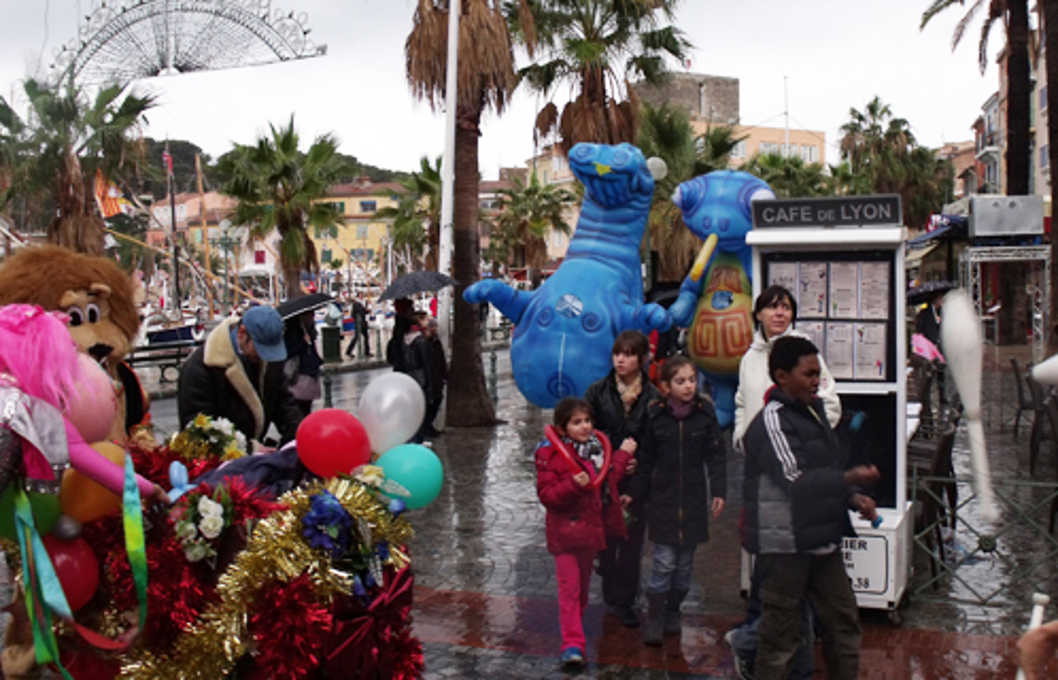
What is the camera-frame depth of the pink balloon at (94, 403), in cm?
420.5
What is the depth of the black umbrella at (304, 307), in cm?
739.1
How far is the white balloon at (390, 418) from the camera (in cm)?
470.7
